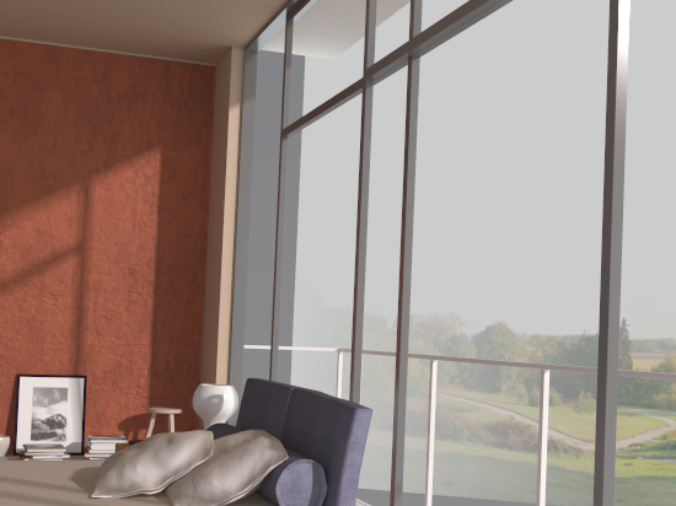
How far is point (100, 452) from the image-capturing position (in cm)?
734

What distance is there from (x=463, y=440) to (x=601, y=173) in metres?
6.65

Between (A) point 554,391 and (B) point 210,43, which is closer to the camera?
(B) point 210,43

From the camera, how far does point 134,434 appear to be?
26.1 feet

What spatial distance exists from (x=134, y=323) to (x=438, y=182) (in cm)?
1745

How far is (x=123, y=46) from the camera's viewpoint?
791cm

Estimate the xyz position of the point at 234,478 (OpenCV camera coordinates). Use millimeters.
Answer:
(-358, 781, 3791)

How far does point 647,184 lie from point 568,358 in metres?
4.11

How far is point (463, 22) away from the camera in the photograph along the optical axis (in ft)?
13.5

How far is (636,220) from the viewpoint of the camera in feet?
75.8

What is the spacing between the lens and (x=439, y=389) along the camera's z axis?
24.4 m

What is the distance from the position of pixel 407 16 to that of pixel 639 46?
5.45 meters

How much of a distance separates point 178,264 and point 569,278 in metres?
16.6

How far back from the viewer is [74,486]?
417 centimetres

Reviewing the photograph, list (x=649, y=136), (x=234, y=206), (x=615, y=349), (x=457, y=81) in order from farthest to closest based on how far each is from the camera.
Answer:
(x=457, y=81) → (x=649, y=136) → (x=234, y=206) → (x=615, y=349)

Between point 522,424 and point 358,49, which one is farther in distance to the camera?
point 358,49

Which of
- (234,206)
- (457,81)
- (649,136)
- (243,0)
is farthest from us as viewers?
(457,81)

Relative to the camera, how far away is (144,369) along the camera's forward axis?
7.99 meters

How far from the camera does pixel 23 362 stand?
775cm

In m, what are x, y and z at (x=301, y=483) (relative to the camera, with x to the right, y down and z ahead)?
(-0.12, 0.78, 3.68)

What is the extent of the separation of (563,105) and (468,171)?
2.57 metres

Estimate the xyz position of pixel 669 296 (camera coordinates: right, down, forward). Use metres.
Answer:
(7.04, 0.92, 22.70)

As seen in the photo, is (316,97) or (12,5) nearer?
(12,5)
